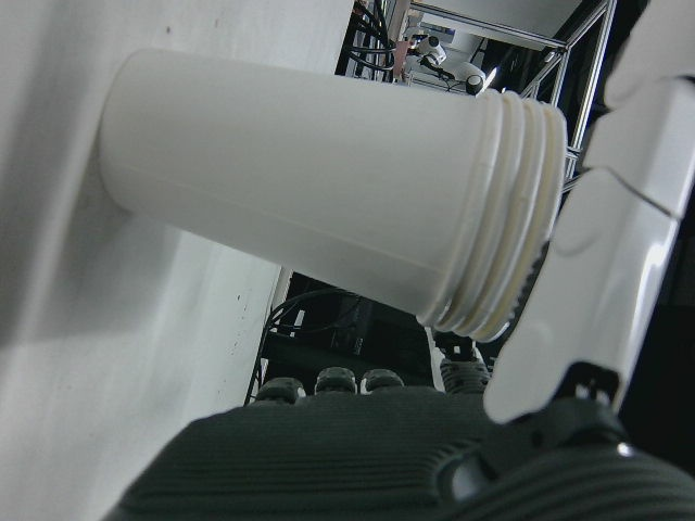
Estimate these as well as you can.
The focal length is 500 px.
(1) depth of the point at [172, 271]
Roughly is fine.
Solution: 22 centimeters
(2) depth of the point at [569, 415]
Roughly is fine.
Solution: 7 centimeters
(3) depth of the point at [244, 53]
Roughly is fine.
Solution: 24 centimeters
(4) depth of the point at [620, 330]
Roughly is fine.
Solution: 8 centimeters
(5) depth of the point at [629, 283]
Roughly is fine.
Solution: 8 centimeters
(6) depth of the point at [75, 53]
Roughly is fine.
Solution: 12 centimeters
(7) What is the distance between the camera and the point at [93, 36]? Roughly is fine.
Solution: 13 centimeters
